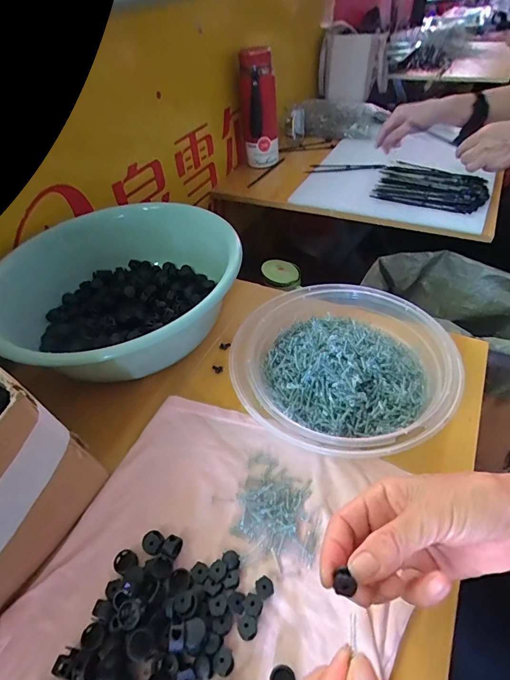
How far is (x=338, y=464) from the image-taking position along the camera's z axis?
350 mm

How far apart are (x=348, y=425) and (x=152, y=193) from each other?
1.933 ft

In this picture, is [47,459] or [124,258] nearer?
[47,459]

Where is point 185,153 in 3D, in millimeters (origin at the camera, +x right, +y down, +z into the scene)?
(-140, -375, 763)

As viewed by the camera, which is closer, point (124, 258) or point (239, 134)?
point (124, 258)

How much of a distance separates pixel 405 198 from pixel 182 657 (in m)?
0.782

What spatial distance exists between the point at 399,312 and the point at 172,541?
33.5cm

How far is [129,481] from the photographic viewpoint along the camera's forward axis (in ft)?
1.156

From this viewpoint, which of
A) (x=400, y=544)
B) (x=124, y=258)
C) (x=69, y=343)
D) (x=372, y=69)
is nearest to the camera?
(x=400, y=544)

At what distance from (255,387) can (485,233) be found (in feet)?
1.856

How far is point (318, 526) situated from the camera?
311 mm

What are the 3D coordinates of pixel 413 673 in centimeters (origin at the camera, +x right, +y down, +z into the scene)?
(10.5, 22.2, 25.1)

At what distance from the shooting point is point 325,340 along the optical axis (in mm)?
411

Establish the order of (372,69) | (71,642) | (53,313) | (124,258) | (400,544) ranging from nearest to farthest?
(400,544) < (71,642) < (53,313) < (124,258) < (372,69)

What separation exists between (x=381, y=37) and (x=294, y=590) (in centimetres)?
138.5

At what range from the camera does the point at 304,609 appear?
0.906 ft

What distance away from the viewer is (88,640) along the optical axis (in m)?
0.268

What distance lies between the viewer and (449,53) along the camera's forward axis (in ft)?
4.265

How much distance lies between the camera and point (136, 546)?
0.311 metres

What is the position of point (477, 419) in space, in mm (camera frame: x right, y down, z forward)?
(221, 79, 375)

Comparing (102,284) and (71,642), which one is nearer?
(71,642)

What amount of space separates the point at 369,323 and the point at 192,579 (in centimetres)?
32.6

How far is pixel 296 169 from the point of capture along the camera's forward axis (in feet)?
3.225
